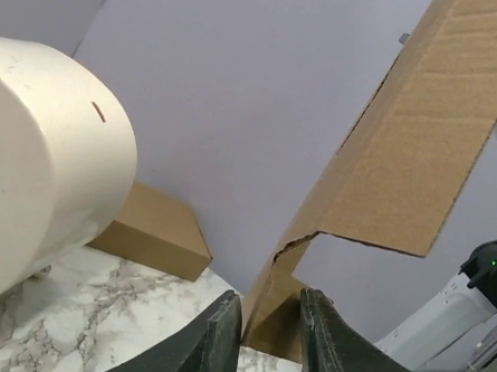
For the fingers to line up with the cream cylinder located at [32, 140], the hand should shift 20 cm to the left.
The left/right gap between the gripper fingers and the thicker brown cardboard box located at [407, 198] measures 4 cm to the right.
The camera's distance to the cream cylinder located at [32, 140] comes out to 35 cm.
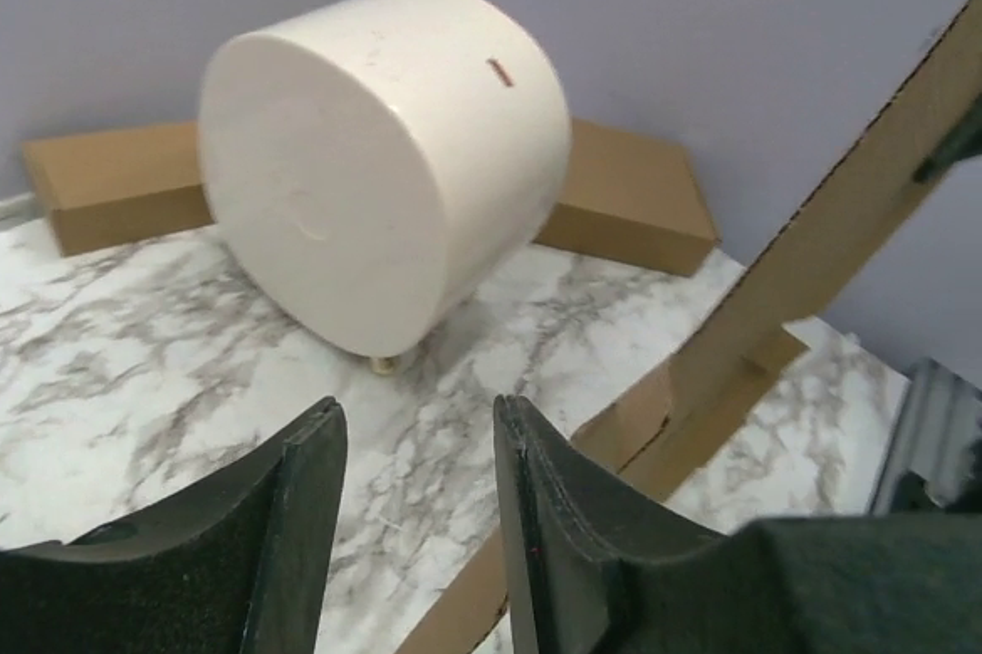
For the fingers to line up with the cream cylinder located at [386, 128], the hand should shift 3 cm to the left.
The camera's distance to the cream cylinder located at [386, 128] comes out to 38 cm.
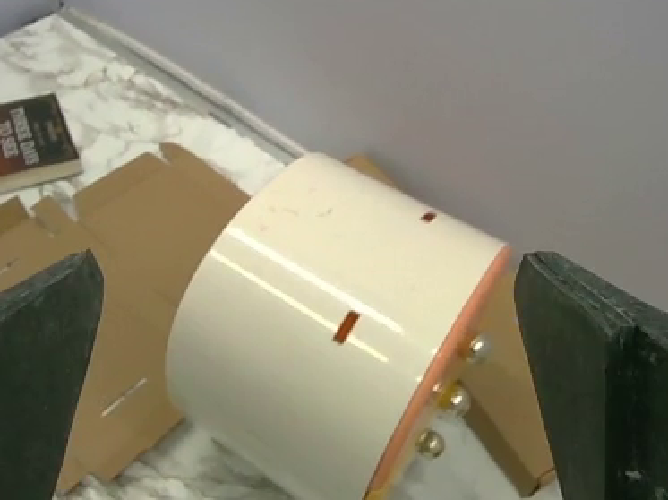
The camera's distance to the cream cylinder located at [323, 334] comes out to 44 cm.
